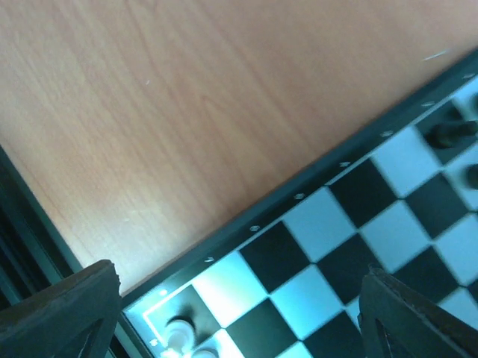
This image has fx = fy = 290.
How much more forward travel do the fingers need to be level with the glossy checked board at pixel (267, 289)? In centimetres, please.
About 5.2 cm, forward only.
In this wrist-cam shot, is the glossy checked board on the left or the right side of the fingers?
Right, I think.
